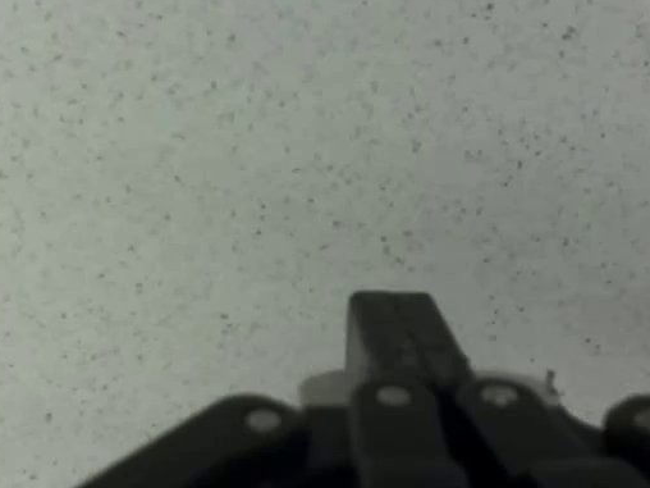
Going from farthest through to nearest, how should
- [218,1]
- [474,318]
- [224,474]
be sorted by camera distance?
[474,318], [218,1], [224,474]

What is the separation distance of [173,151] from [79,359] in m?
0.083

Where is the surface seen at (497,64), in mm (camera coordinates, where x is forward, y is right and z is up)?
(278, 49, 52)

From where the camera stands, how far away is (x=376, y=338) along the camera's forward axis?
15.0 centimetres

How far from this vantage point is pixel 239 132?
28.1cm

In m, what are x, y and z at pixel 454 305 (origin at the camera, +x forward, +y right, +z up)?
(0.313, 0.041, -0.020)

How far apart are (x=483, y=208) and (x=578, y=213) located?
0.030 metres

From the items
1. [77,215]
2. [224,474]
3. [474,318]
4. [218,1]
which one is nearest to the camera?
[224,474]

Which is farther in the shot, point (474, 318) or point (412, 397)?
point (474, 318)

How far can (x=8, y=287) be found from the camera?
0.980 ft

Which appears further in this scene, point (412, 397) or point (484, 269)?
point (484, 269)

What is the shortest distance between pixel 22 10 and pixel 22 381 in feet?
0.421

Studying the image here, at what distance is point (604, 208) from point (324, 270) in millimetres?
88

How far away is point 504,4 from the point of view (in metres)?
0.271

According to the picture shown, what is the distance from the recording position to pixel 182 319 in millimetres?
308

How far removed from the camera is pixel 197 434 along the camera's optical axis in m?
0.117

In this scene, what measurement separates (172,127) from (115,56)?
2.7cm

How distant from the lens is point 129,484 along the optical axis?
0.106 m

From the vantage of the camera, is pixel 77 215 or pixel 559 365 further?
pixel 559 365

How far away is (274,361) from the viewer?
317 millimetres

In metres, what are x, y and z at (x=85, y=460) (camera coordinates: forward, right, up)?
(0.331, -0.087, -0.078)

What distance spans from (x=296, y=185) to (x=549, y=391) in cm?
11.4

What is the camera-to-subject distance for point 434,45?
0.274 metres
